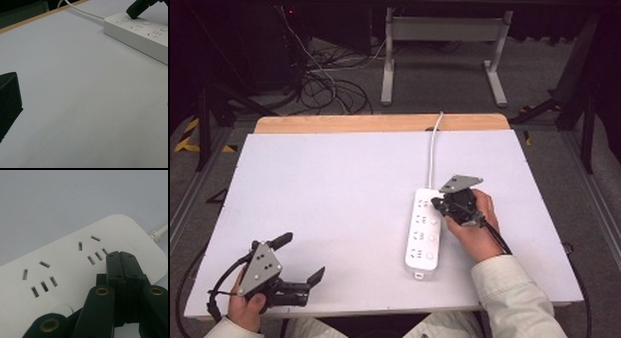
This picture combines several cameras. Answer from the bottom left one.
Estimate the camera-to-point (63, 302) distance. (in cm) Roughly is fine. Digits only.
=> 10
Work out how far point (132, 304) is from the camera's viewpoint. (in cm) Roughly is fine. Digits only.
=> 7
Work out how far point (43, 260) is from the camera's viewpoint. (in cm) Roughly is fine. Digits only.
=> 11
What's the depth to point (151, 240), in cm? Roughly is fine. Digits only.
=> 12
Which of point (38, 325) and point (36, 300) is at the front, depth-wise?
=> point (38, 325)
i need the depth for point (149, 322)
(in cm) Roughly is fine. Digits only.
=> 6
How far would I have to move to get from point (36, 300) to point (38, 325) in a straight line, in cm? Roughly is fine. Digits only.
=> 4
